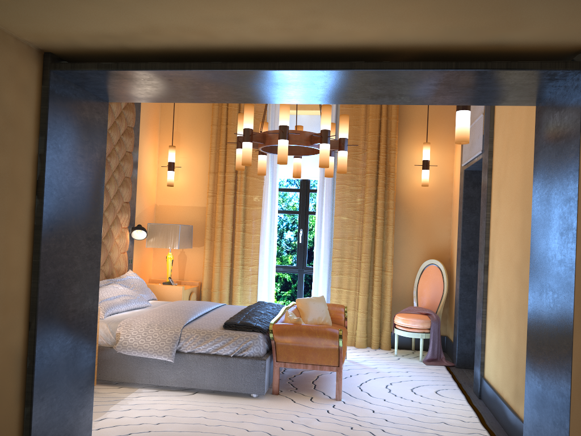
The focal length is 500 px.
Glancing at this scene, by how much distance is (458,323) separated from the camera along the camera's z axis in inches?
216

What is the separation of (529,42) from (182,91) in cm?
170

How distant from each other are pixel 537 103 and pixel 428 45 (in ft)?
2.82

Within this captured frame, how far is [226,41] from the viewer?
7.29ft

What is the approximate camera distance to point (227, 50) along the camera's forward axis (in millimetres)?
2337

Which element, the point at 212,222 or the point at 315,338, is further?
the point at 212,222

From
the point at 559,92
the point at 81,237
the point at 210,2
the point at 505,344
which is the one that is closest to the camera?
the point at 210,2

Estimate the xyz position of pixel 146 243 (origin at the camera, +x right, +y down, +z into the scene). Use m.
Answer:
(-1.75, 0.19, 6.12)

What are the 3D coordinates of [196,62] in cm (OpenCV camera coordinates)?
(-44, -78, 236)

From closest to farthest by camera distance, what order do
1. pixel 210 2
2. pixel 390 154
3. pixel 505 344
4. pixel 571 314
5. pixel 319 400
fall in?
pixel 210 2, pixel 571 314, pixel 505 344, pixel 319 400, pixel 390 154

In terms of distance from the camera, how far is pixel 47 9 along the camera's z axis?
198cm

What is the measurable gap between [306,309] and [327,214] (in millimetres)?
1441

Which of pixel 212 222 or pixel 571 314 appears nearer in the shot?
pixel 571 314

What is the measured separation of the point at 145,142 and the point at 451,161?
3889mm

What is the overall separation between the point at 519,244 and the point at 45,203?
10.0 feet

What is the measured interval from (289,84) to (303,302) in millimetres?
3301

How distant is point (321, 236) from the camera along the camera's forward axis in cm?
643

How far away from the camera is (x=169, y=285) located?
610 cm

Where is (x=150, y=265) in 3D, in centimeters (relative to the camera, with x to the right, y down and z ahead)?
(-189, 50, 676)

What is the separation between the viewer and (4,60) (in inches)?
87.1

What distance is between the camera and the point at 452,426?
3.69 metres

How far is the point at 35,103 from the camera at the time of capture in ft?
7.97
